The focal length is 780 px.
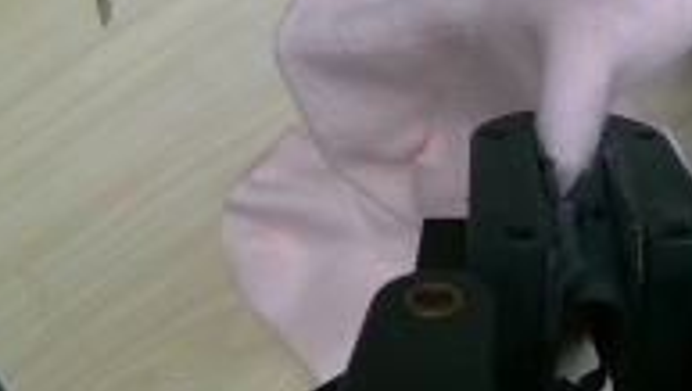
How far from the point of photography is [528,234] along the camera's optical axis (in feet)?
0.26

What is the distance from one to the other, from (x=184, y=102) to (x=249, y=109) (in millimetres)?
25

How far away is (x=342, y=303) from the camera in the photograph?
28.3cm

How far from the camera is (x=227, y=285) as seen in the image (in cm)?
30.0

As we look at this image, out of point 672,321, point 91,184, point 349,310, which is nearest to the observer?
point 672,321

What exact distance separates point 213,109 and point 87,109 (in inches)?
1.88

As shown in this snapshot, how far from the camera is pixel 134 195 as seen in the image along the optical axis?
0.31 metres

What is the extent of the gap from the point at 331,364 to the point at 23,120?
0.15 metres

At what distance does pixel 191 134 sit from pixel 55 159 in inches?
2.06

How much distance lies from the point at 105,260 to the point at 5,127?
6.3 cm

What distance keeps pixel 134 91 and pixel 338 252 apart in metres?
0.10

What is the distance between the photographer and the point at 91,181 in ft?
1.02

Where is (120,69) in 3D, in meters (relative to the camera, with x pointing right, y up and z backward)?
(-0.082, 0.047, -0.307)

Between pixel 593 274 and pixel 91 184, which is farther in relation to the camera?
pixel 91 184

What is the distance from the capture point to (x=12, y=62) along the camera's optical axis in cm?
31.6

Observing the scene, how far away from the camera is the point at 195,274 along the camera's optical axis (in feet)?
0.99

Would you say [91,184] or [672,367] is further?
[91,184]

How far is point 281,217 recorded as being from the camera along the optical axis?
0.940 ft

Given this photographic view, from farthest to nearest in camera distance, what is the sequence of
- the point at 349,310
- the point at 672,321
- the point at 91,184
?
1. the point at 91,184
2. the point at 349,310
3. the point at 672,321

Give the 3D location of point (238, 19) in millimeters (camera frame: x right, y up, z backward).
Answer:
(-39, 66, -297)

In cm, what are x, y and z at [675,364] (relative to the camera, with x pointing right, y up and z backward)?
(3.4, -1.7, -7.6)

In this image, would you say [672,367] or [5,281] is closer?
[672,367]

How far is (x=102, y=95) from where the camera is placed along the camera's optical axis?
0.31m
